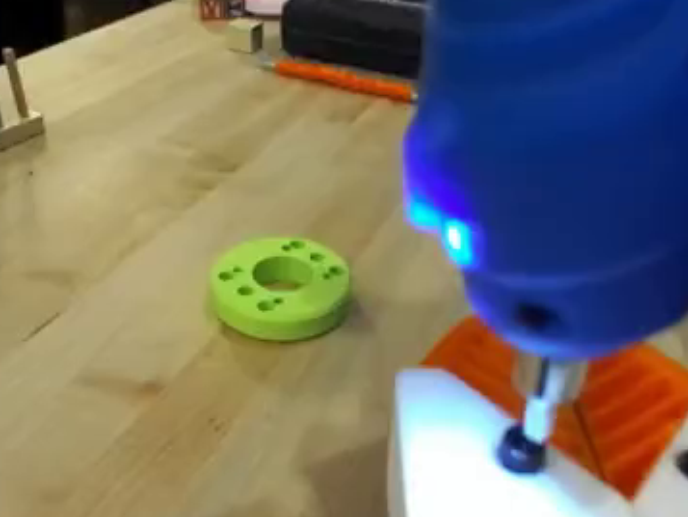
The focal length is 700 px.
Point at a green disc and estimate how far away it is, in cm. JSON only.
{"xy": [280, 278], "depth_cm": 45.6}
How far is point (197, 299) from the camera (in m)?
0.443
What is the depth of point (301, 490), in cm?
33.5
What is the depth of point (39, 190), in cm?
53.5
